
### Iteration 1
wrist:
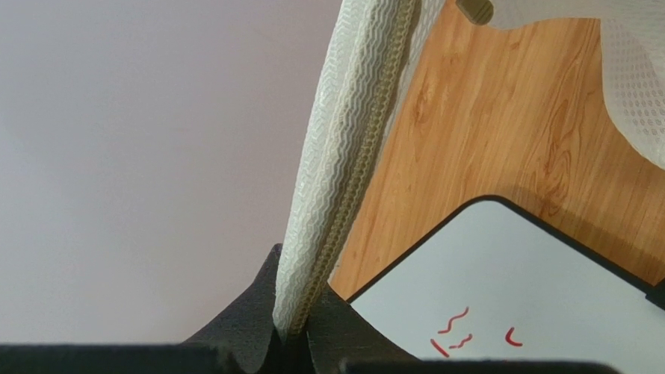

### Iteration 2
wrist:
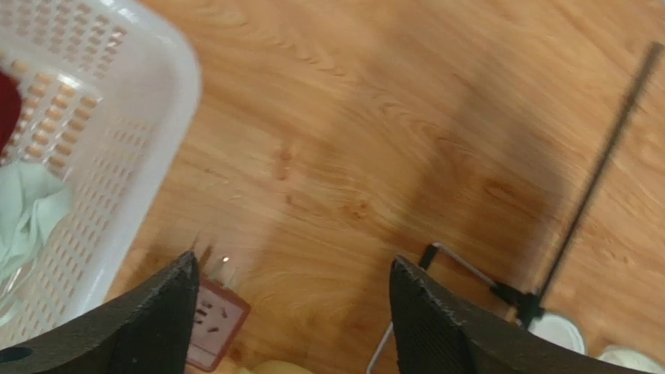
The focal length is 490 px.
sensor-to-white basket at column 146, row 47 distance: 26.6 cm
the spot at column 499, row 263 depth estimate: 56.2 cm
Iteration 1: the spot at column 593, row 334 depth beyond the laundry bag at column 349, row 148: 18.1 cm
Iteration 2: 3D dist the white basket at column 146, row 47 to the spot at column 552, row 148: 49.2 cm
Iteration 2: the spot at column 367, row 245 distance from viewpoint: 46.9 cm
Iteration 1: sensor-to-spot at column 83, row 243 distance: 54.1 cm
